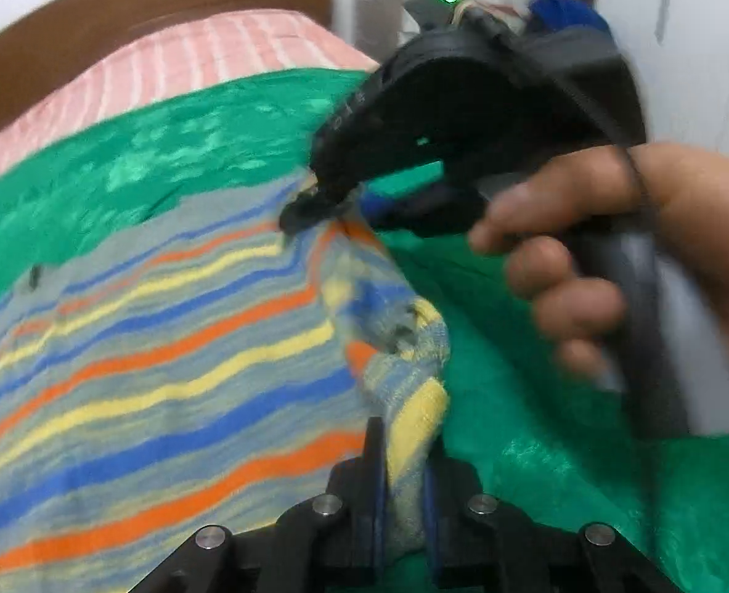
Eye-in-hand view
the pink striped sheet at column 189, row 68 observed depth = 0.93 meters.
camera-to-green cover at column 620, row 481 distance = 0.11 meters.
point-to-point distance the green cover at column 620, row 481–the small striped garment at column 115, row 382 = 0.21 meters.
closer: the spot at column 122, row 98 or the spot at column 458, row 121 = The spot at column 458, row 121.
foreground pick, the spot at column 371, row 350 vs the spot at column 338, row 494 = The spot at column 338, row 494.
